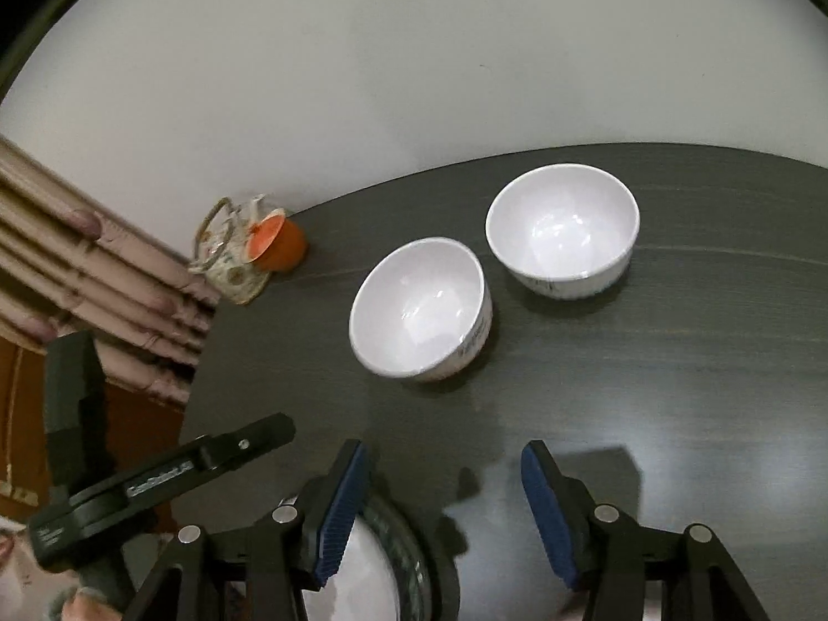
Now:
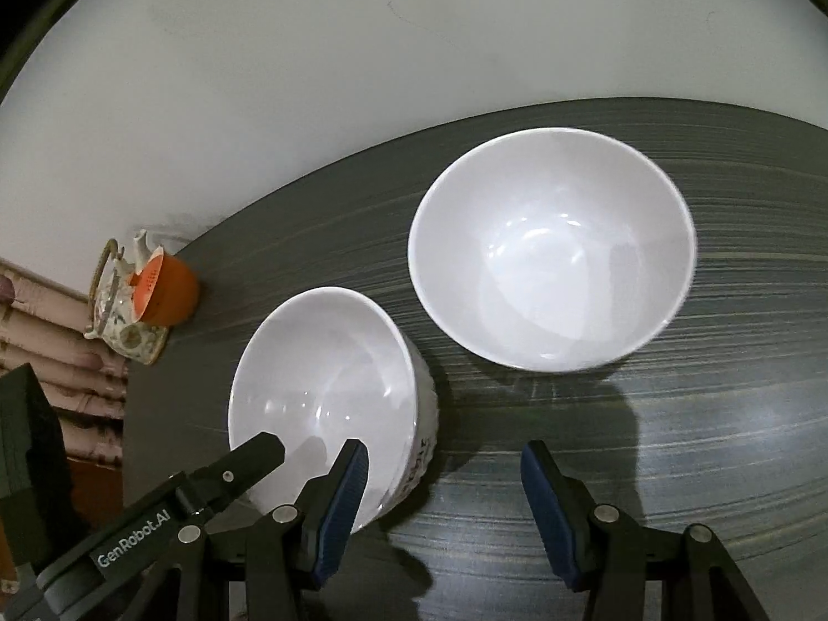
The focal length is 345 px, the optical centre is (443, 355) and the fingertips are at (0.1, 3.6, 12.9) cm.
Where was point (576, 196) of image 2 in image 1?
[586, 207]
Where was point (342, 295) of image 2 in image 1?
[445, 244]
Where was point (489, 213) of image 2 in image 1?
[533, 210]
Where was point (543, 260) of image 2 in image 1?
[563, 242]
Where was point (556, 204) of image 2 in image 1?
[573, 211]
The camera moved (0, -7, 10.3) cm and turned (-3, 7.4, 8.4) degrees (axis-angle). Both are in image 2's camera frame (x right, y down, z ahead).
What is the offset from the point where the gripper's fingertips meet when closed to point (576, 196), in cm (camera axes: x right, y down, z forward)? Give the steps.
Match in image 1: (586, 207)
Lens distortion: too large to triangulate
Estimated depth ≈ 14.3 cm
Right of the camera ≈ 6.3 cm
Down from the camera ≈ -7.6 cm
From the fingertips = (right, down, depth) - fingertips = (6.3, -7.6, 14.3) - (0.1, 3.6, 12.9) = (6.2, -11.2, 1.4) cm
Between the fingers? no
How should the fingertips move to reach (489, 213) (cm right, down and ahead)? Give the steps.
Match in image 1: (533, 210)
Lens distortion: too large to triangulate
Estimated depth ≈ 15.4 cm
Right of the camera ≈ 2.2 cm
Down from the camera ≈ -6.8 cm
From the fingertips = (right, down, depth) - fingertips = (2.2, -6.8, 15.4) - (0.1, 3.6, 12.9) = (2.1, -10.4, 2.5) cm
Between the fingers? no
